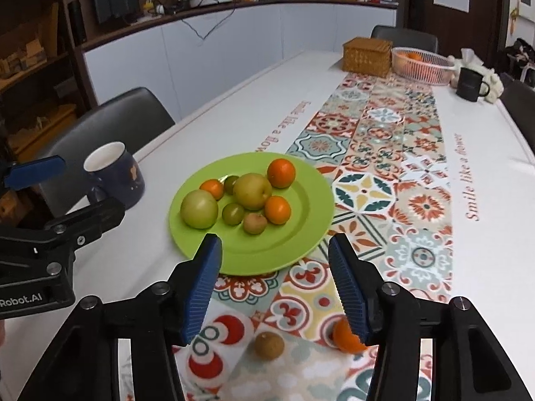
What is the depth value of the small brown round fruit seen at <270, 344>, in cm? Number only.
18.5
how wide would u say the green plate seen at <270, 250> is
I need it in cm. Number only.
21.3
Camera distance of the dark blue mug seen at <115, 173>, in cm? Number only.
32.1
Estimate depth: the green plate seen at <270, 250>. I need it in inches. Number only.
11.0
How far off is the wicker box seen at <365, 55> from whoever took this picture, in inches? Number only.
29.8
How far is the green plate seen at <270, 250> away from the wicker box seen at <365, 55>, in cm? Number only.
73.6
